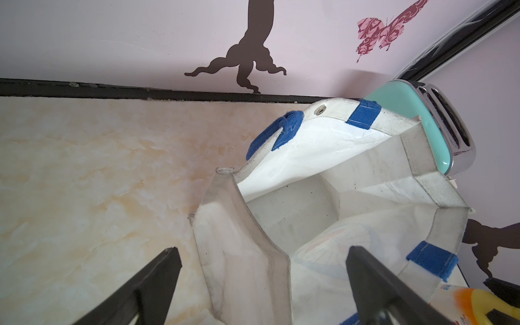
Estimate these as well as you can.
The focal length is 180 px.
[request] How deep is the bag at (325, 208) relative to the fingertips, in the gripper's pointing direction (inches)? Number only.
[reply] 10.7
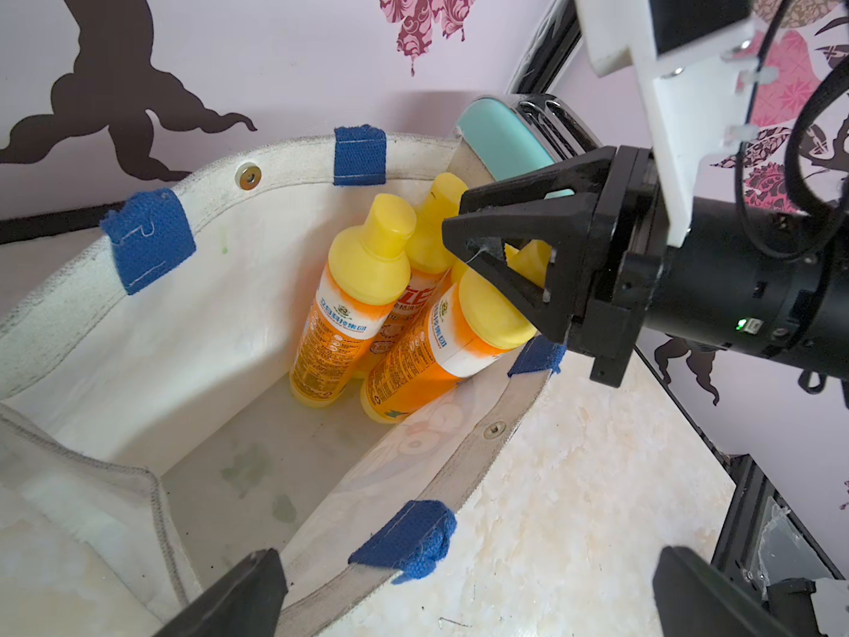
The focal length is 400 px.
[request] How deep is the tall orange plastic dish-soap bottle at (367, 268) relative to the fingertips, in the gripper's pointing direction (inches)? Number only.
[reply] 7.4
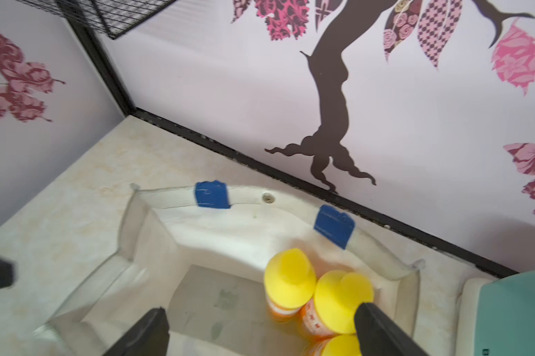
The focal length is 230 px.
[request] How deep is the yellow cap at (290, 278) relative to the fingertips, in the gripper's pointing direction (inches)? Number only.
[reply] 3.5
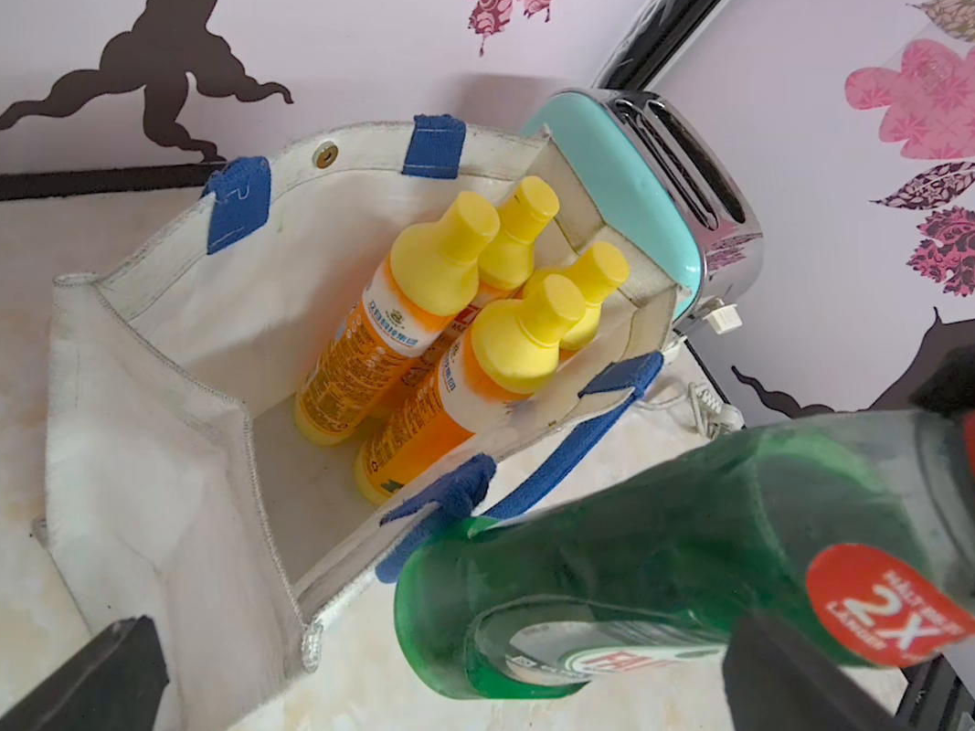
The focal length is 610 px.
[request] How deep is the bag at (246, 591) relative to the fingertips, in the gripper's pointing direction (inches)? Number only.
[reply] 3.4
